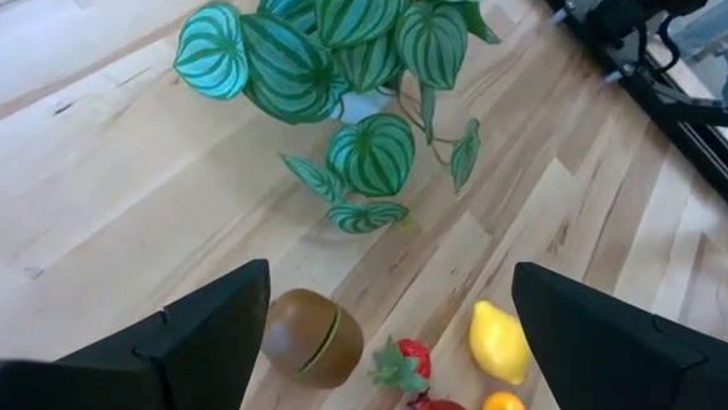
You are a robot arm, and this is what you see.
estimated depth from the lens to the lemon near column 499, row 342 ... 0.296 meters.
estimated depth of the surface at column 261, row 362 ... 0.253 meters.
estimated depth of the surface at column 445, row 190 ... 0.363 meters.
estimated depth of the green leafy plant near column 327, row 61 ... 0.235 meters.
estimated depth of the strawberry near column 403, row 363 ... 0.266 meters.
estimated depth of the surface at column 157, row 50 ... 0.291 meters.
